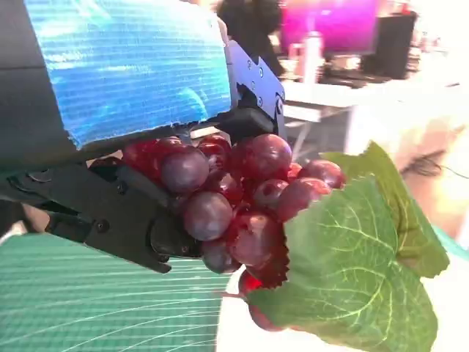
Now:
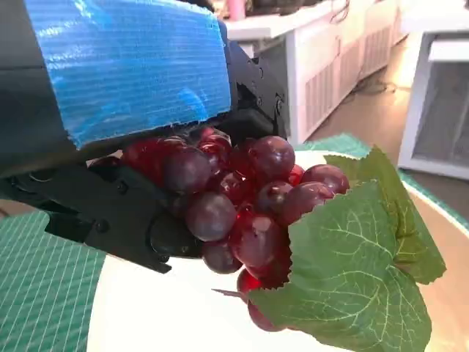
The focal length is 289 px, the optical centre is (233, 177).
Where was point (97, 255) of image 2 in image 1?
[185, 293]
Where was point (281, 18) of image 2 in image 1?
[349, 90]
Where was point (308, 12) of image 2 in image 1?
[375, 88]
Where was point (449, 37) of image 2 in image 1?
out of view
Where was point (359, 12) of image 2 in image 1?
[424, 95]
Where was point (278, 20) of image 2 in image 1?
[345, 91]
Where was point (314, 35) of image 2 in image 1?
[377, 110]
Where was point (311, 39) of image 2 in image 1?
[374, 114]
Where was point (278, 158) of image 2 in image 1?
moved
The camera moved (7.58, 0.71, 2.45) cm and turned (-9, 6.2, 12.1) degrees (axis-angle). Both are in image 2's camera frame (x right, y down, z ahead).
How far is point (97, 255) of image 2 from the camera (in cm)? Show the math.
In image 1: (185, 293)
Lens distortion: small
Without the rotation = (185, 293) rotated by (9, -6.2, -12.1) degrees = (176, 255)
Disparity in x = 176 - 97 = 79 px
Pixels from centre = 176 - 233 = -57 px
Depth = (focal length * move right - pixels from centre * move ahead) / disparity = (289 * 7.58 - (-57) * 2.45) / 79 = (2190.62 - (-139.65)) / 79 = 2330.27 / 79 = 29.5 cm
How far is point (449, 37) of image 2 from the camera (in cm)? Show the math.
In image 1: out of view, so can't triangulate
Estimated depth ≈ 93.5 cm
